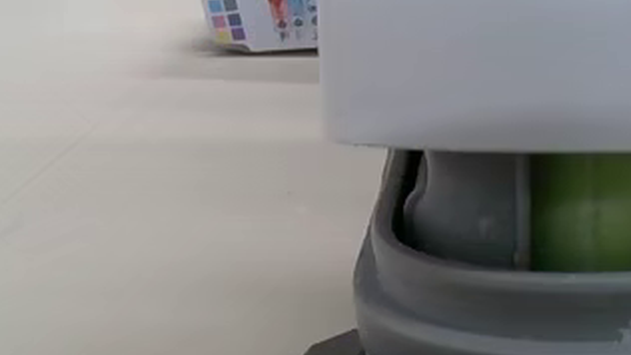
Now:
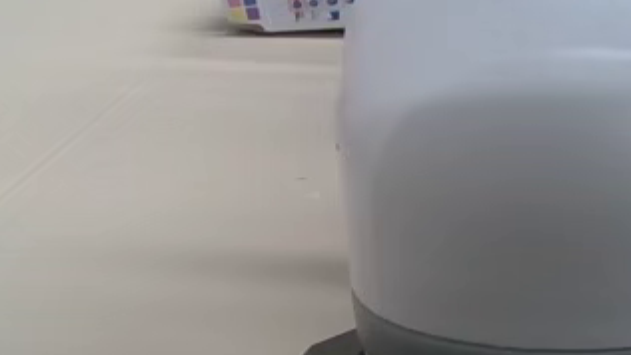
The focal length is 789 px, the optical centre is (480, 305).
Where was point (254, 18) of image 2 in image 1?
[239, 39]
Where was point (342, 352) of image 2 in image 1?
on the gripper
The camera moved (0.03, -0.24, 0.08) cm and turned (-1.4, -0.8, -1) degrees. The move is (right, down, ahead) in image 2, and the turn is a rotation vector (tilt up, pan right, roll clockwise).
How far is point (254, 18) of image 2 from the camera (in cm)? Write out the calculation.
Same point in image 1: (239, 39)
Lens distortion: small
Corrected for the turn = (239, 39) rotated by (1.4, 0.8, 1) degrees = (254, 14)
Disparity in y = 14 - 18 = -4 px, too small to triangulate
Depth ≈ 36.2 cm
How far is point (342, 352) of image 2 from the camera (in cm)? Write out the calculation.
Same point in image 1: it moves with the camera, so can't triangulate
Depth ≈ 8.2 cm
